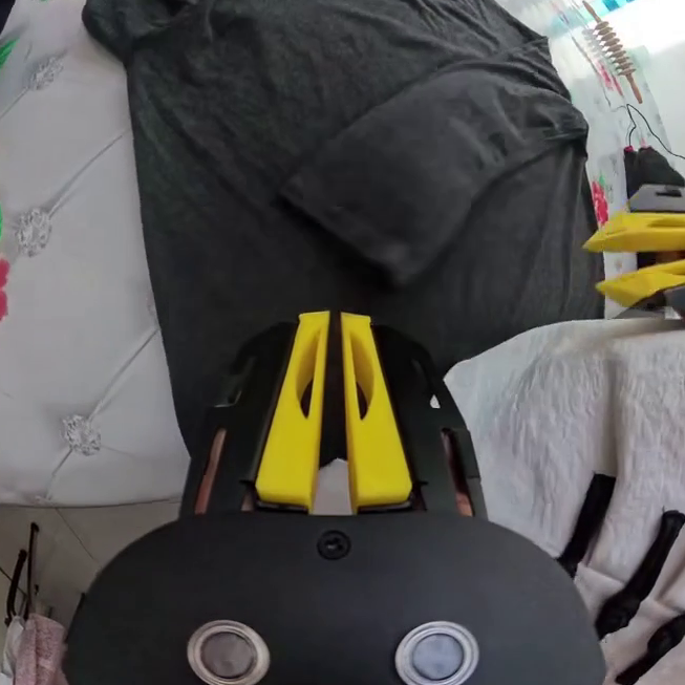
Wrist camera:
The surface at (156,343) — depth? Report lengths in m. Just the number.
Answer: 0.170
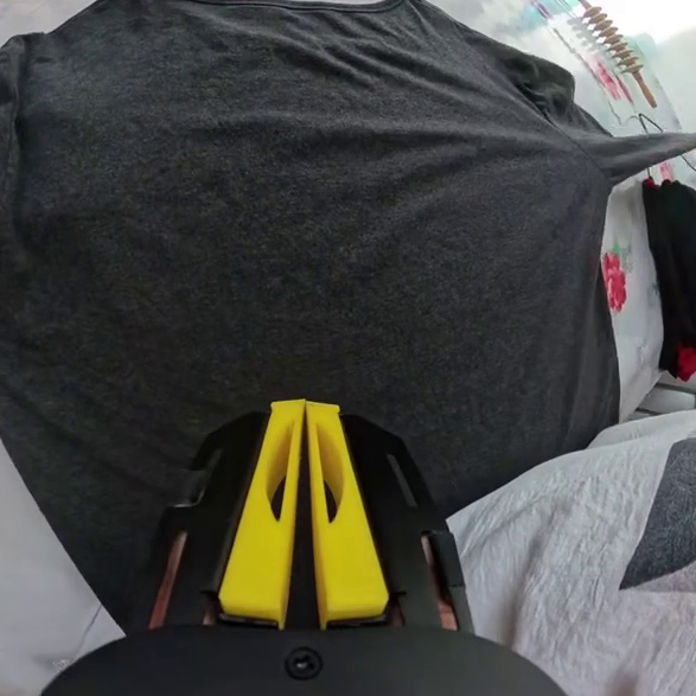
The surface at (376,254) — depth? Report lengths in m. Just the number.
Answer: 0.218
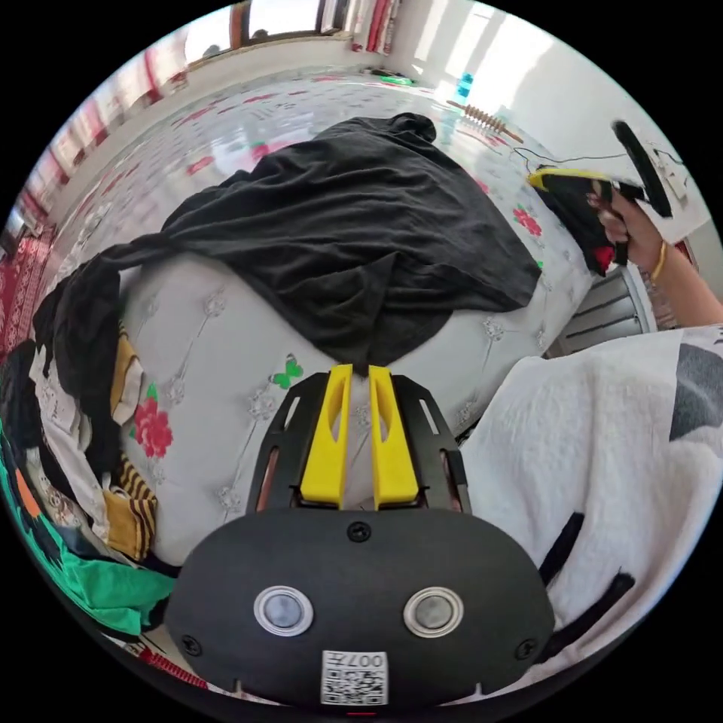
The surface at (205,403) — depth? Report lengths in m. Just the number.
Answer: 0.201
